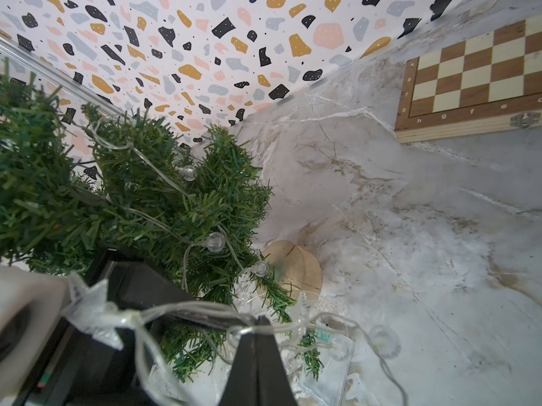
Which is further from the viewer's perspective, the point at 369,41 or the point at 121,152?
the point at 369,41

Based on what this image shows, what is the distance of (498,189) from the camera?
0.863ft

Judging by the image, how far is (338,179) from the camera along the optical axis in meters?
0.395

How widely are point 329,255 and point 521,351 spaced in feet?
0.649

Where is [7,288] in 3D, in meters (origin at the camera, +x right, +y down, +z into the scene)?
(-0.078, 0.024, 0.063)

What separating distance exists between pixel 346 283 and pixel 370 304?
0.122ft

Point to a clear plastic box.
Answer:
[327, 369]

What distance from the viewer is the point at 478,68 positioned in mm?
293

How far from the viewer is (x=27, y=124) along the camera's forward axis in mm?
141

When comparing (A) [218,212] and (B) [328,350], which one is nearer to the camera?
(A) [218,212]

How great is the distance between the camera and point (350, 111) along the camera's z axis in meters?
0.435

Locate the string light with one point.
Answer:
[215,242]

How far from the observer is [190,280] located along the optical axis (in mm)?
214

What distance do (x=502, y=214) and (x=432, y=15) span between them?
356 millimetres

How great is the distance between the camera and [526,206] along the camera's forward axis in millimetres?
245

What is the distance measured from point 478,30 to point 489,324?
0.365 m

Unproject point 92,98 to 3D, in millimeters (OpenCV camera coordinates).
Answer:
(-592, -323, 718)

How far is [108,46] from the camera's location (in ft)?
1.843

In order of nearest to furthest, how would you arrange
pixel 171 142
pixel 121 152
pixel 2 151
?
pixel 2 151 < pixel 121 152 < pixel 171 142
